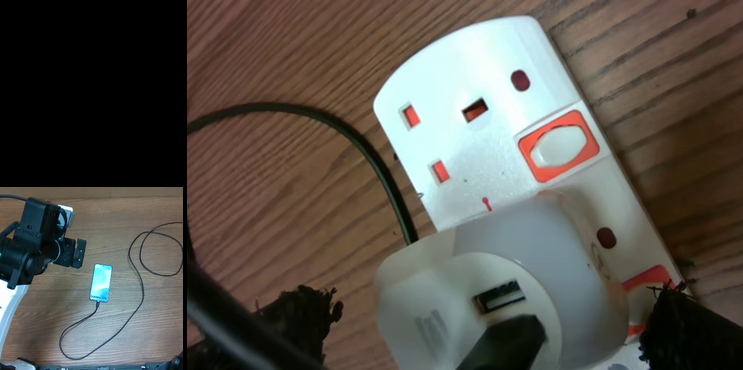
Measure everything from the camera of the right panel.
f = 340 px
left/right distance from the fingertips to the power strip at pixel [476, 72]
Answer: Left 0.5 cm.
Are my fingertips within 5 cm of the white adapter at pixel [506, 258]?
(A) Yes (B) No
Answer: A
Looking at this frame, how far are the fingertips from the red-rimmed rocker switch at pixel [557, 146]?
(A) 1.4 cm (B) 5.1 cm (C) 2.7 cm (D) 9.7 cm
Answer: B
